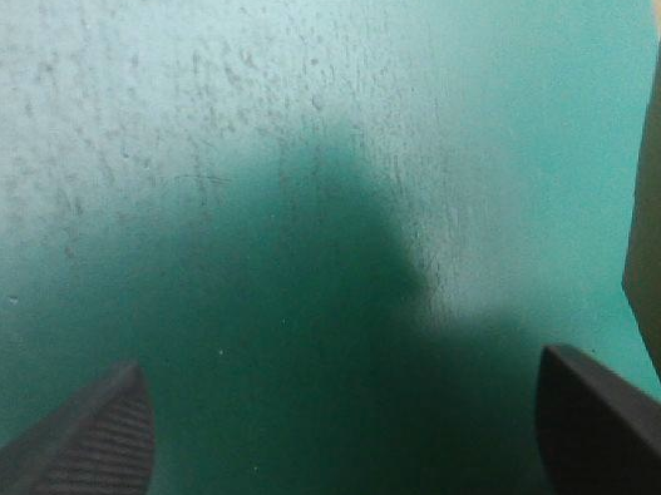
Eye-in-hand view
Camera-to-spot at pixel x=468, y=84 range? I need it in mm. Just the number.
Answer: 412
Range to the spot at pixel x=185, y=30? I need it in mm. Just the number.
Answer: 306
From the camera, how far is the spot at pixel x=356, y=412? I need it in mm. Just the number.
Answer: 362
